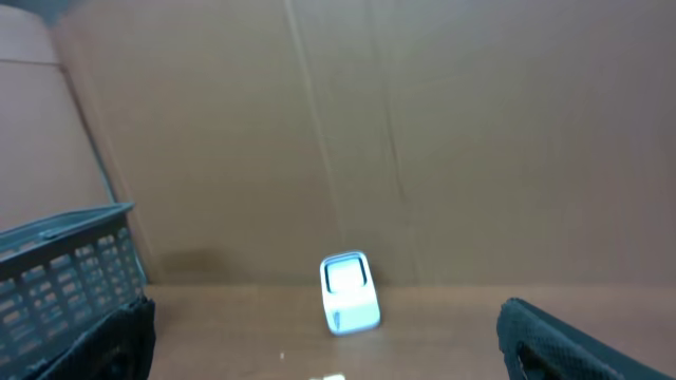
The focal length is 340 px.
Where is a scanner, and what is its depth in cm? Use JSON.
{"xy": [349, 292], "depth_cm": 58.3}
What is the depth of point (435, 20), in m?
0.53
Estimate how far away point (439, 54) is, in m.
0.54
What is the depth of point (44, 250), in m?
0.51
